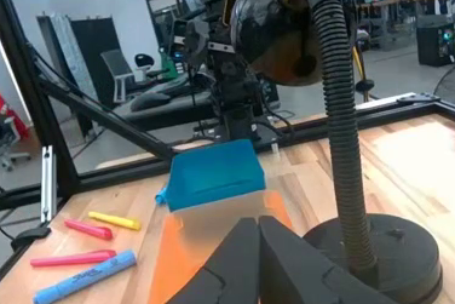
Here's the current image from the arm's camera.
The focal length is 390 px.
**Tell me the end-effector-frame translation to the blue marker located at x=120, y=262.**
13.3 centimeters left, 21.8 centimeters down and 30.6 centimeters forward.

